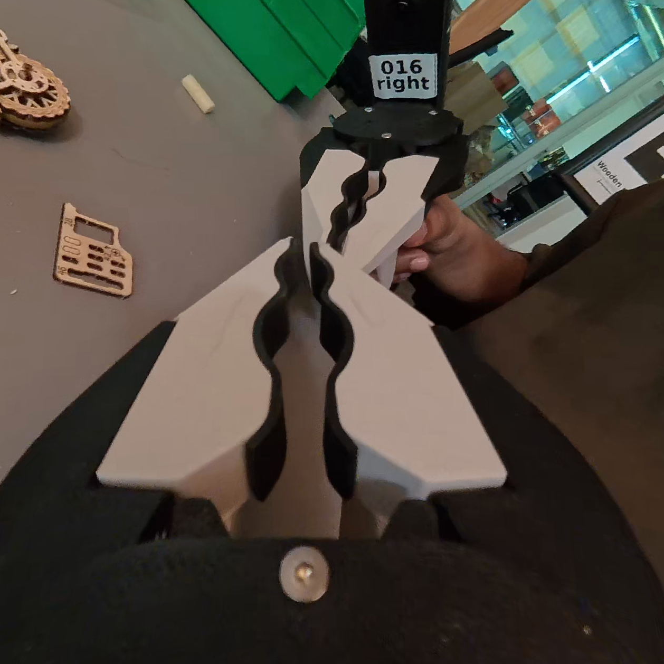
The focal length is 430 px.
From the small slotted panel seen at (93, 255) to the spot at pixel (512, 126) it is 216.5 in.
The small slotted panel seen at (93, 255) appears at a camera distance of 6.4 in.
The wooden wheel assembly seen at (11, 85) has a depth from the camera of 5.7 in.
